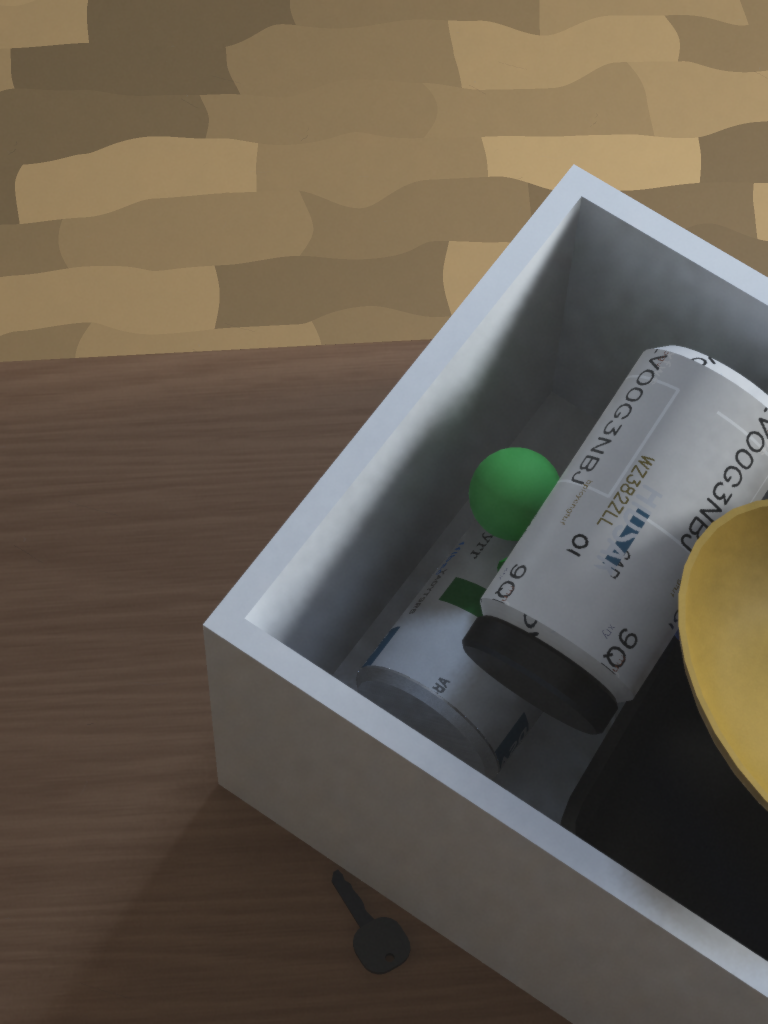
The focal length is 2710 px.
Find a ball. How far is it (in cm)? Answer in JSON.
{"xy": [510, 491], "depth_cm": 113.1}
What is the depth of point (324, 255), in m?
2.086
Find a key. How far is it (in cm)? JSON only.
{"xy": [373, 933], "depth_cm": 115.7}
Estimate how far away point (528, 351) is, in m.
1.196
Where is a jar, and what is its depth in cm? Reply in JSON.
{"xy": [622, 538], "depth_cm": 106.1}
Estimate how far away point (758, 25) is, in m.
2.192
